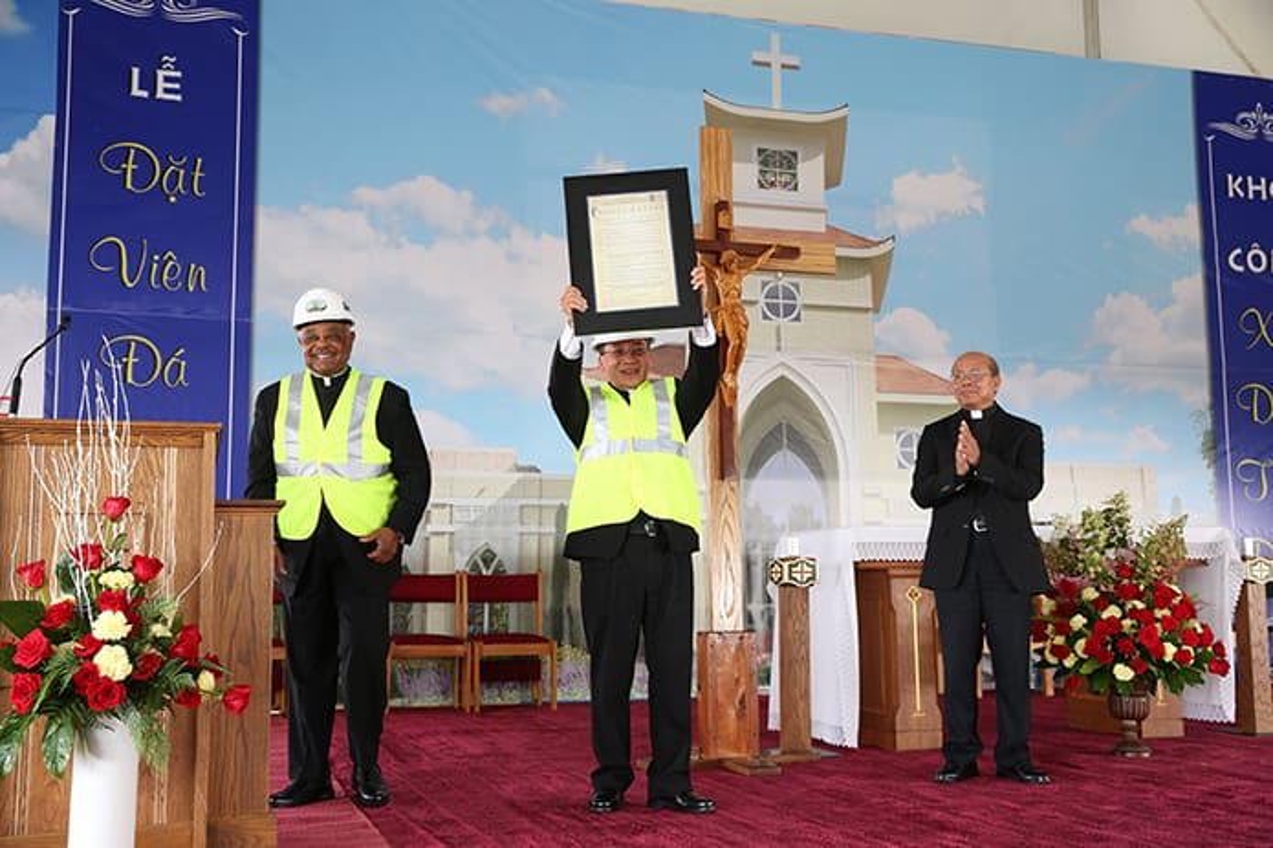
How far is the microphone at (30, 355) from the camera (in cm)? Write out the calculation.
Opposite edges: (66, 314), (7, 414)
Physical size parallel to the image plane ≈ 29.1 cm
Size in pixels = √((66 - 7)² + (414 - 314)²) = 116 px
Focal length ≈ 1310 px
Depth = focal length · physical size / size in pixels = 1310 · 29.1 / 116 = 328.6 cm
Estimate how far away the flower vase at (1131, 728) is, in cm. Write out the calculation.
Opposite edges: (1131, 692), (1131, 758)
Physical size parallel to the image plane ≈ 25.0 cm
Size in pixels = 758 - 692 = 66 px
Depth = focal length · physical size / size in pixels = 1310 · 25.0 / 66 = 496.2 cm
